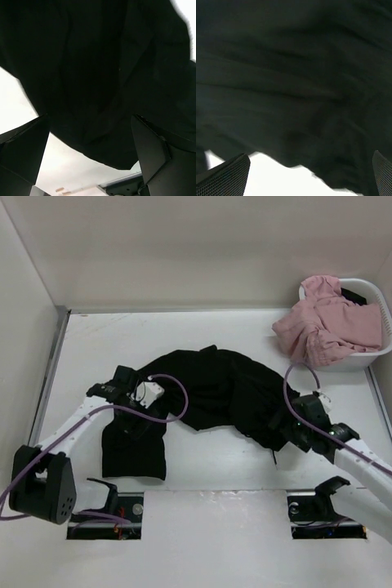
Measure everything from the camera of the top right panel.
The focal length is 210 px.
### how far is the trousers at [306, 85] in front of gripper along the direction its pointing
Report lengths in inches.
The forward offset of the trousers at [306, 85] from the gripper's fingertips along the gripper's pointing direction is 4.7 inches.

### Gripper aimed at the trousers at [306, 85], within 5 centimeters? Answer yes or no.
Yes.

